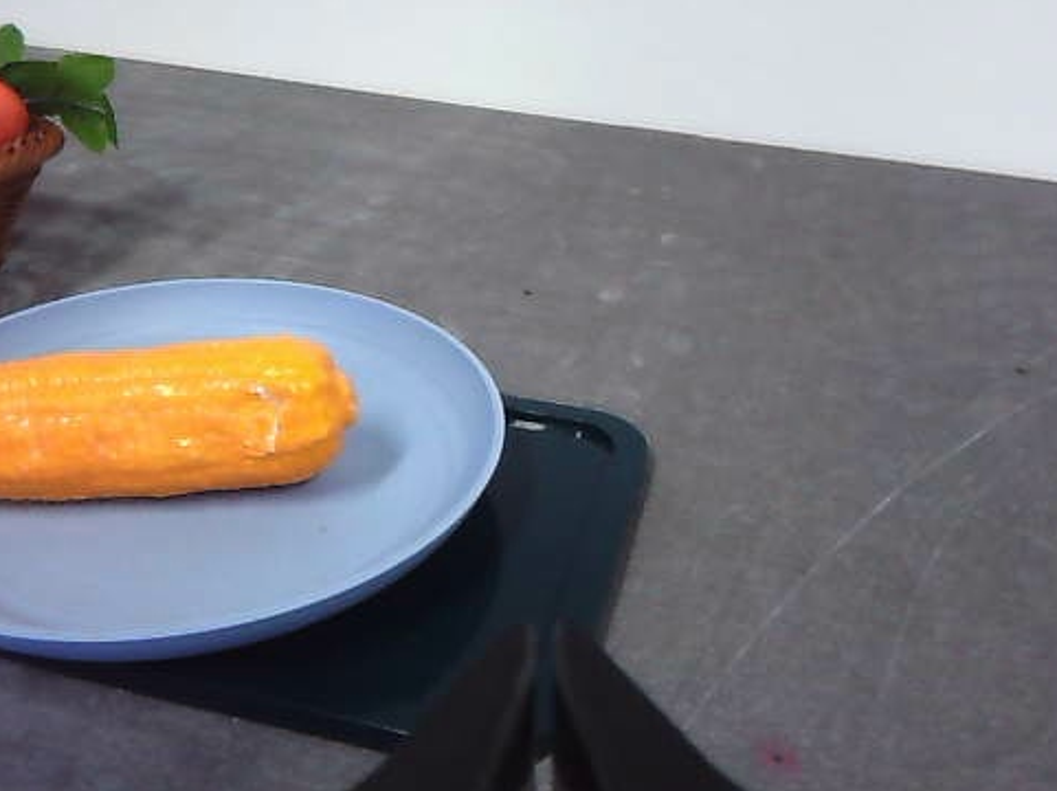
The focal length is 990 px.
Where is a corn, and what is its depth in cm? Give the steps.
Position in the image: (253, 411)
Endpoints: (112, 350), (124, 495)
Size in the image = √((124 − 112)² + (495 − 350)²) = 145 px
Real size ≈ 4.4 cm
Depth = focal length × real size ÷ size in the image = 990 × 4.4 ÷ 145 = 30.0 cm
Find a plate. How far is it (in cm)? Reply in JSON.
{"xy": [201, 572], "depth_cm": 29.0}
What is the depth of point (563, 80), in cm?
71.2
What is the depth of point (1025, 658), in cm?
29.2
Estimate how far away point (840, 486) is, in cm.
36.0
